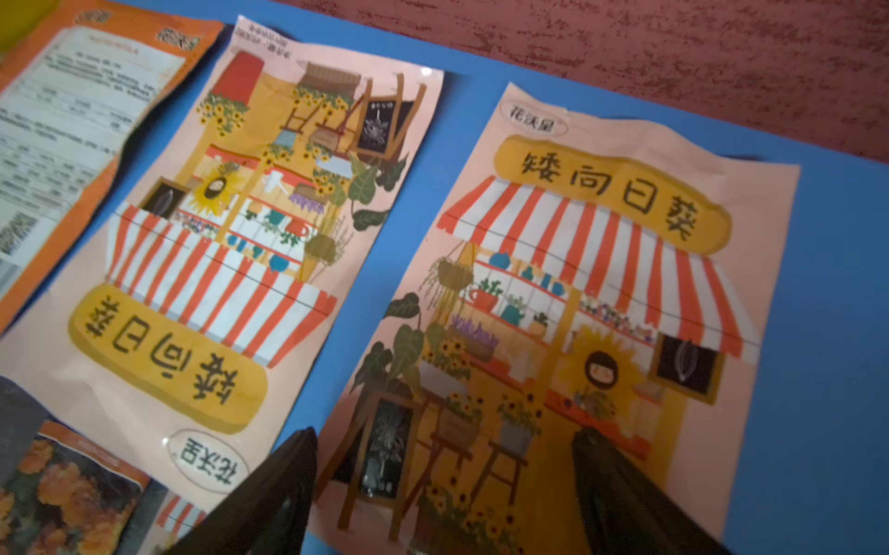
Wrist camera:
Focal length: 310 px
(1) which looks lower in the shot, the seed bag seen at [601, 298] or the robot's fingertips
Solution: the robot's fingertips
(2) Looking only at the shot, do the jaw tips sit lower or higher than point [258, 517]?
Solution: higher
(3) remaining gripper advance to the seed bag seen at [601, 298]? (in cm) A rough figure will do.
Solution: 3
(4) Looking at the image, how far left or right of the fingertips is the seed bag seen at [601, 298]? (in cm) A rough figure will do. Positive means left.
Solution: -6
